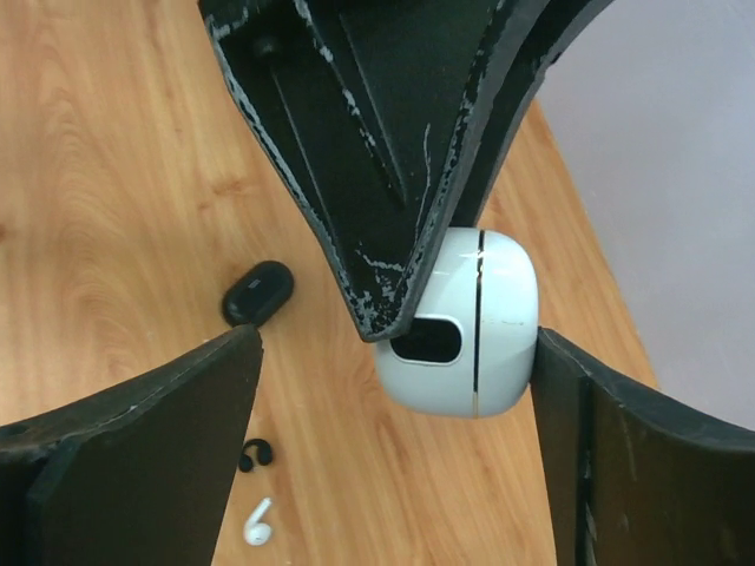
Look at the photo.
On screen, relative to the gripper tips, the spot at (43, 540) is lower.
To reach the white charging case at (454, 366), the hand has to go right.
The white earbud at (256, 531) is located 28 centimeters from the end effector's fingertips.
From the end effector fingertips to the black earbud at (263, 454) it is 27 centimeters.
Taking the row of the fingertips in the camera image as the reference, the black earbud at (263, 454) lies below it.
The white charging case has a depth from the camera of 13 centimeters.
